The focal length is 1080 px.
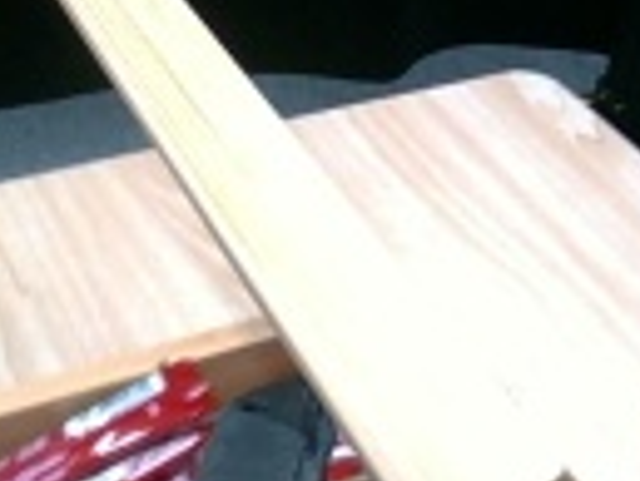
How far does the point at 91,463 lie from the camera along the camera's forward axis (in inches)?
13.04

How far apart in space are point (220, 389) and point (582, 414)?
16.4 cm

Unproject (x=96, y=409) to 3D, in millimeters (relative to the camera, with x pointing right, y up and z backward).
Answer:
(-70, -54, -344)

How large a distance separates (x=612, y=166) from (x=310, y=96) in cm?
108.5

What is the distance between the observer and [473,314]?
49.2 centimetres

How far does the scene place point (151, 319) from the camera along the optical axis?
484 mm

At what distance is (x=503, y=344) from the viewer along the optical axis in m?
0.48

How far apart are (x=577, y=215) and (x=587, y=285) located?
5.5 cm

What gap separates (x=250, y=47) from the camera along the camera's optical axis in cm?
161.7

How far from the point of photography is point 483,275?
51.6 centimetres

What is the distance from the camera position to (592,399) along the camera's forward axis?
45.2 centimetres

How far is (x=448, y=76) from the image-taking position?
1.69 m

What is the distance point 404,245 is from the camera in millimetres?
530

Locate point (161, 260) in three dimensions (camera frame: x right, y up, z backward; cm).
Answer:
(-7.3, -1.0, -51.7)

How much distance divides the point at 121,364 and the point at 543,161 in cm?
31.5

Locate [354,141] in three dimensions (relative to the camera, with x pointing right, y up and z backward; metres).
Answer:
(0.021, 0.053, -0.602)

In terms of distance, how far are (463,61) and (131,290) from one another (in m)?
1.28

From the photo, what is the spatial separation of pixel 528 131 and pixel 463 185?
7.1cm
